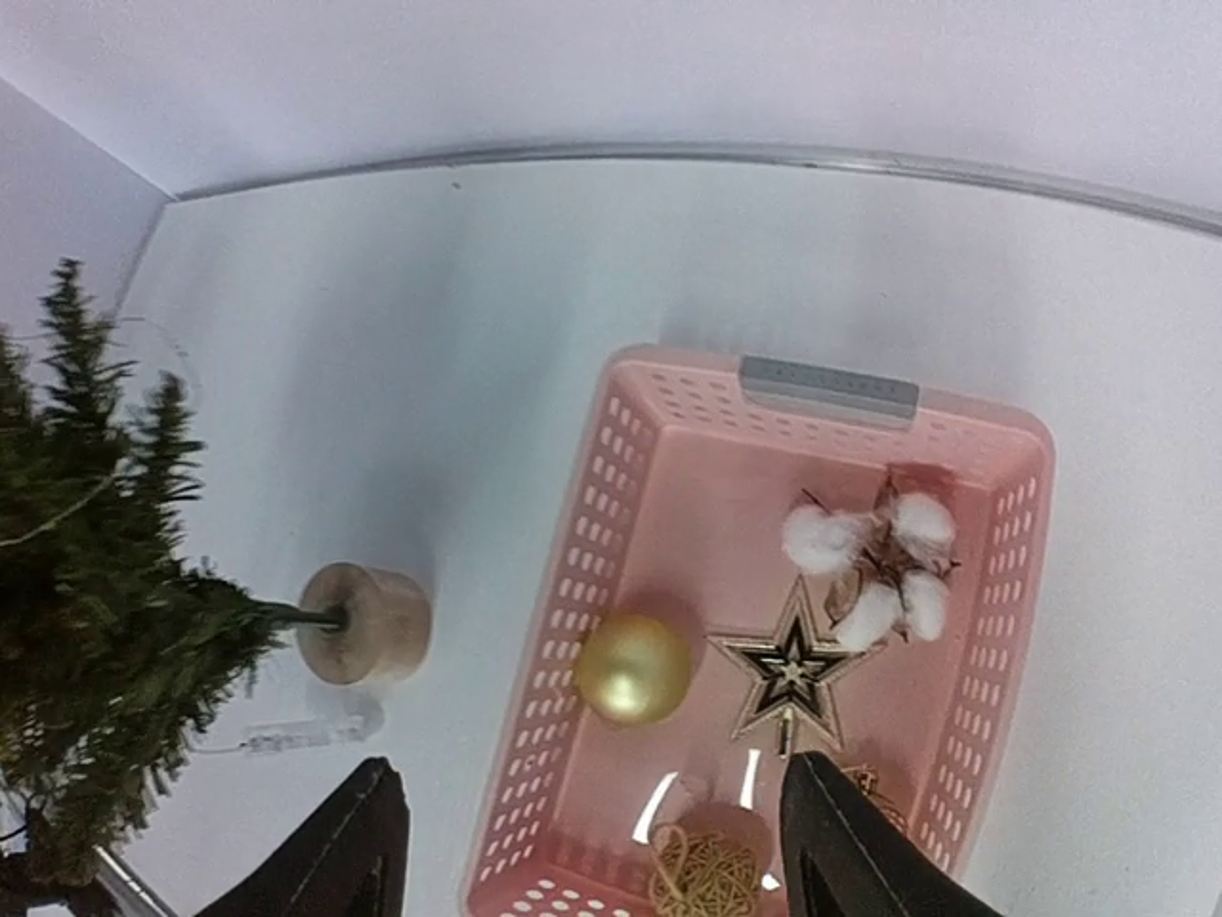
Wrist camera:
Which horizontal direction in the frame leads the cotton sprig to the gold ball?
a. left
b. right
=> a.
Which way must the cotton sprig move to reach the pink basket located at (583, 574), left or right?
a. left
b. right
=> a.
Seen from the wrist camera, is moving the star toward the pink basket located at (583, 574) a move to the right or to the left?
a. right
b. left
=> b.
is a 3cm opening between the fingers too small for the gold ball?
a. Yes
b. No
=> a.
